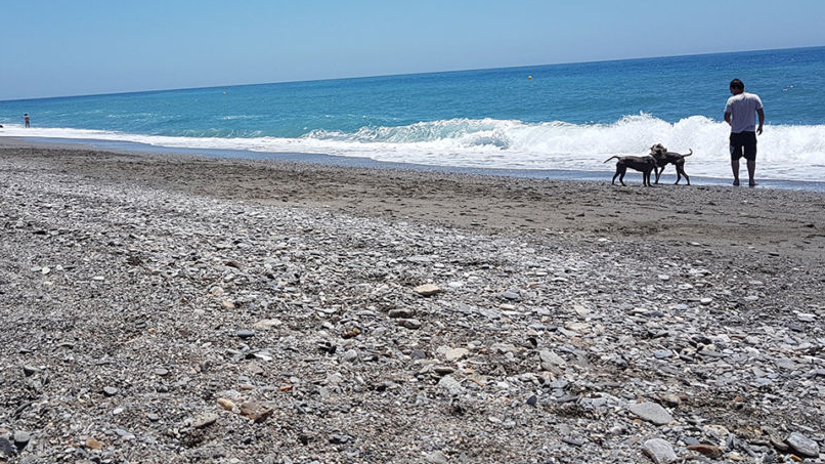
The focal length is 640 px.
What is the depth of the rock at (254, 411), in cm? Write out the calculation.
Edge pixels: (242, 403), (267, 416)
Actual size ≈ 17.5 cm
Apparent size = √((267 - 242)² + (416 - 403)²) = 28 px
Depth = focal length × actual size / apparent size = 640 × 17.5 / 28 = 400.0 cm
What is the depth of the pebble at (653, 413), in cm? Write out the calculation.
Edge pixels: (630, 404), (673, 421)
Actual size ≈ 28.0 cm
Apparent size = √((673 - 630)² + (421 - 404)²) = 46 px
Depth = focal length × actual size / apparent size = 640 × 28.0 / 46 = 389.6 cm
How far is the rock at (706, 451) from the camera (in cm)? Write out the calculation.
Edge pixels: (688, 444), (720, 456)
Actual size ≈ 19.3 cm
Apparent size = √((720 - 688)² + (456 - 444)²) = 34 px
Depth = focal length × actual size / apparent size = 640 × 19.3 / 34 = 363.3 cm
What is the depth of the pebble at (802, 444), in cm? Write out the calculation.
Edge pixels: (787, 437), (819, 455)
Actual size ≈ 20.5 cm
Apparent size = √((819 - 787)² + (455 - 437)²) = 37 px
Depth = focal length × actual size / apparent size = 640 × 20.5 / 37 = 354.6 cm
